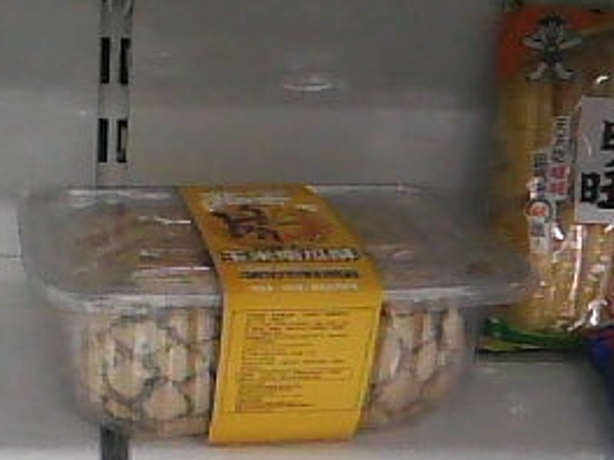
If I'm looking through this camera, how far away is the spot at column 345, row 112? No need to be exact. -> 28 inches
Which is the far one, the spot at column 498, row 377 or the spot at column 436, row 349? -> the spot at column 498, row 377
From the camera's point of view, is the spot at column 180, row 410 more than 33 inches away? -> no
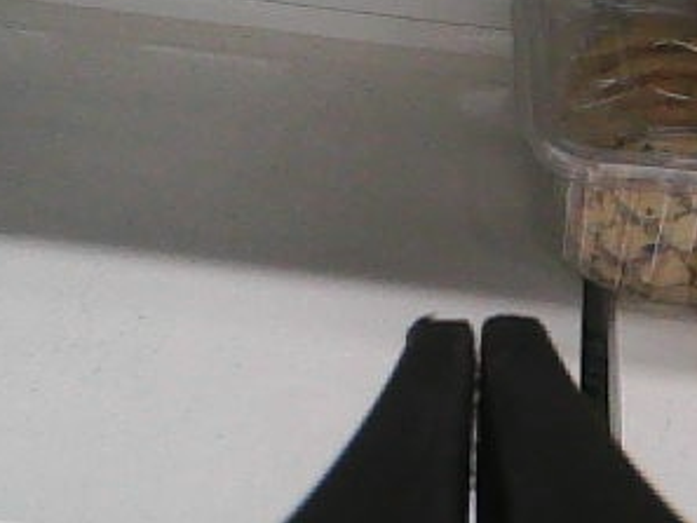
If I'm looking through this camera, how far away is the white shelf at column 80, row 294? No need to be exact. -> 19 inches
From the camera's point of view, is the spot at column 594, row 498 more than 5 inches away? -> no
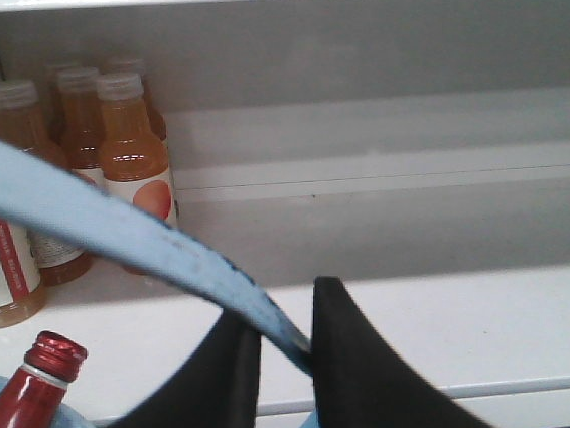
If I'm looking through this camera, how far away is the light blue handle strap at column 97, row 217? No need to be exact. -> 3 inches
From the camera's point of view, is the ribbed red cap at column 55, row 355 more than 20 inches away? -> no
